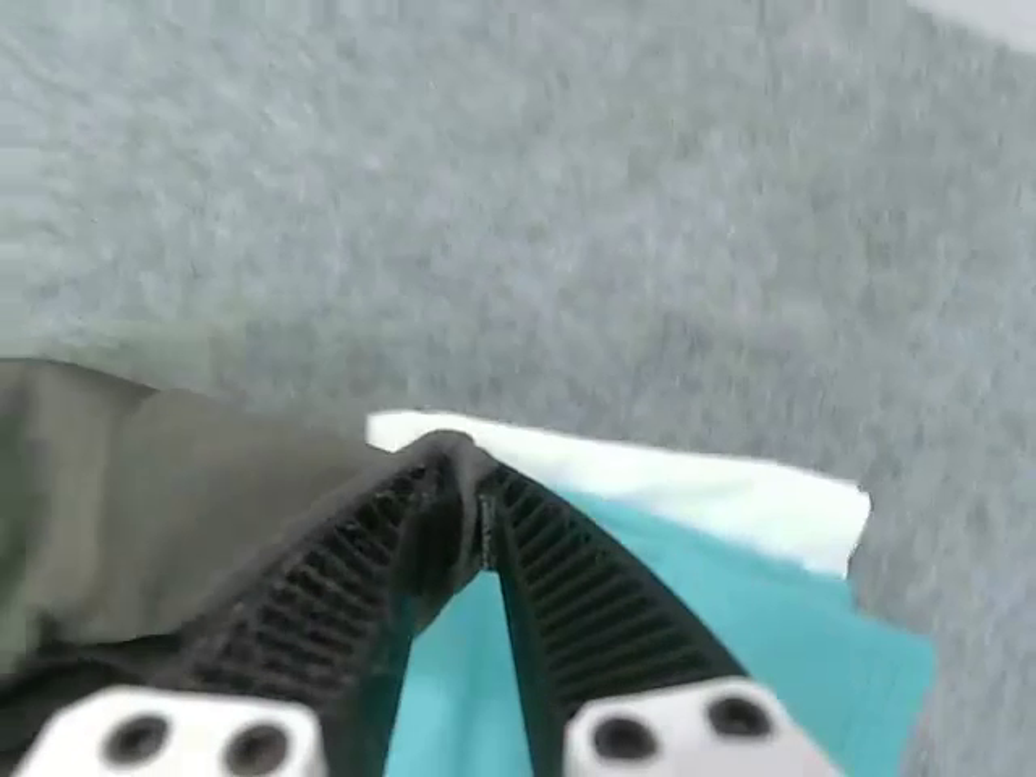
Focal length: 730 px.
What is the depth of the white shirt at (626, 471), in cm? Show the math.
Actual size ~ 16.5 cm
Endpoints: (401, 409), (860, 535)
Size in the image = sqrt((860 - 401)**2 + (535 - 409)**2) = 476 px
Depth = focal length * actual size / size in the image = 730 * 16.5 / 476 = 25.3 cm
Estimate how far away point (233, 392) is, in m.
0.247
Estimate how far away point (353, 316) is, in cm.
25.8
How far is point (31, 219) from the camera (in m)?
0.240
